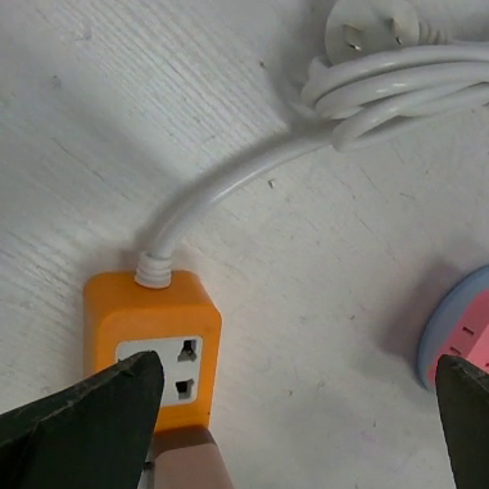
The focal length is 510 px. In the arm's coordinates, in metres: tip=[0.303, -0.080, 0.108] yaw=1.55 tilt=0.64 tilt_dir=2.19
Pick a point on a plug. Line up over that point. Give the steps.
Plug: at (366, 25)
Spot straight below the gripper: (193, 255)
Error right in the picture ≈ 0.067 m
Error up in the picture ≈ 0.087 m
Picture right, in the arm's axes = (cos(yaw), sin(yaw)) = (cos(1.55), sin(1.55)) = (0.021, 1.000)
Picture up, in the arm's axes = (-sin(yaw), cos(yaw)) = (-1.000, 0.021)
Move = error right × picture right + error up × picture up = 0.067 × (0.021, 1.000) + 0.087 × (-1.000, 0.021) = (-0.086, 0.069) m
Target = tip + move = (0.303, -0.080) + (-0.086, 0.069) = (0.217, -0.011) m
Length of the move = √((-0.086)² + 0.069²) = 0.110 m
Lined up before moving (within 0.02 m)? 0.110 ≥ 0.02, so no
